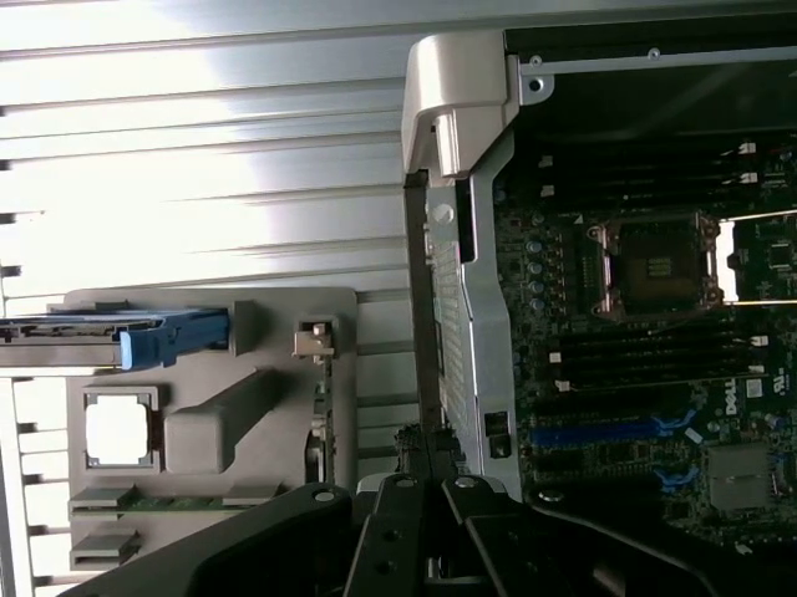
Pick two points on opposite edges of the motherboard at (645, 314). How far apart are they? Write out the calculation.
Real span ~ 26.1 cm
Endpoints: (645, 141), (645, 499)
Span in pixels = 499 - 141 = 358 px
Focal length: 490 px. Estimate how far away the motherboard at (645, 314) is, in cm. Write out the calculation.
Distance from the camera = focal length * real span / span in pixels = 490 * 26.1 / 358 = 35.7 cm
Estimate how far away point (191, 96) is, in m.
0.36
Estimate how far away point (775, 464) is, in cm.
35.8
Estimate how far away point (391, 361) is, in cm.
37.3
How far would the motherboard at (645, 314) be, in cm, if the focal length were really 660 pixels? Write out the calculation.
Distance from the camera = focal length * real span / span in pixels = 660 * 26.1 / 358 = 48.1 cm
